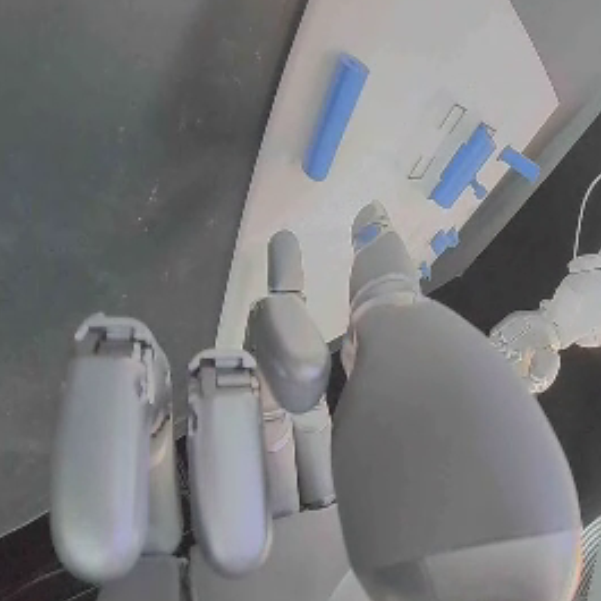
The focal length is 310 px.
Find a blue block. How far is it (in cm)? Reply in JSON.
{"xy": [348, 78], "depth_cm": 11.6}
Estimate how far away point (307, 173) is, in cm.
15.7
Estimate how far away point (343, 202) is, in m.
0.20
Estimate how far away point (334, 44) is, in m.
0.11
